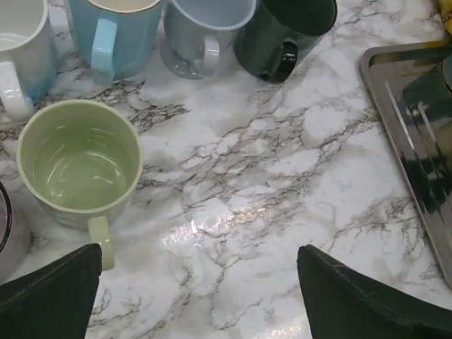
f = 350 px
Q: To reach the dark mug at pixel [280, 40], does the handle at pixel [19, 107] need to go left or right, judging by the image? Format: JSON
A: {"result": "right"}
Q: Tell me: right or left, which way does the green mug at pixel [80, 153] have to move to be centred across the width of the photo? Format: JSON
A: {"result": "right"}
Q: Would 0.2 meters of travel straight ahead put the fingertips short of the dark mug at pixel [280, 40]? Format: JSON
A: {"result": true}
